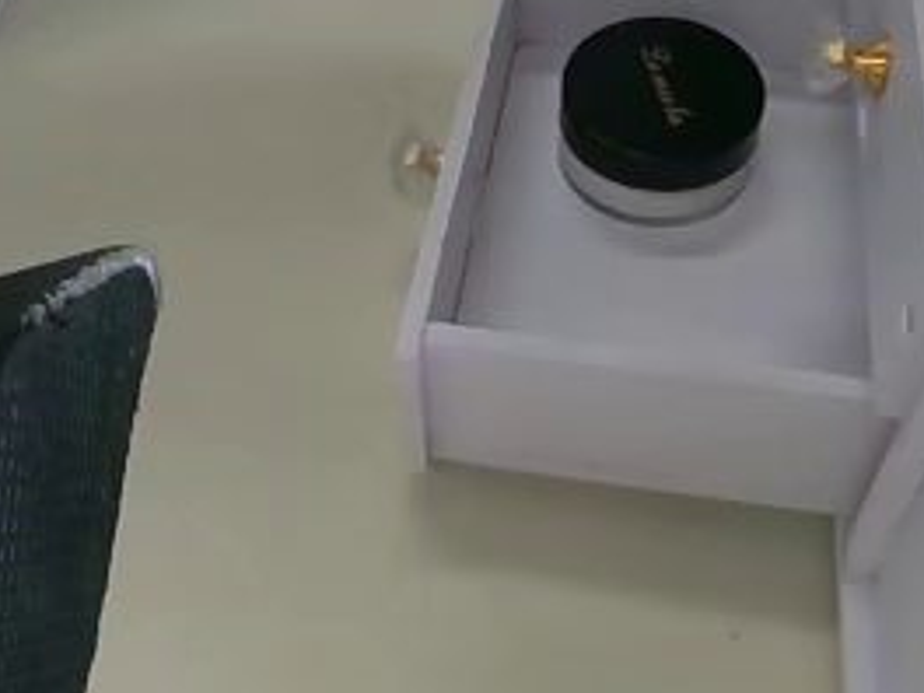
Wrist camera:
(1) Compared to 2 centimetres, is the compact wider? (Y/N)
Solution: Y
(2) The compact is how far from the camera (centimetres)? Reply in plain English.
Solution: By my estimate, the compact is 32.6 centimetres from the camera.
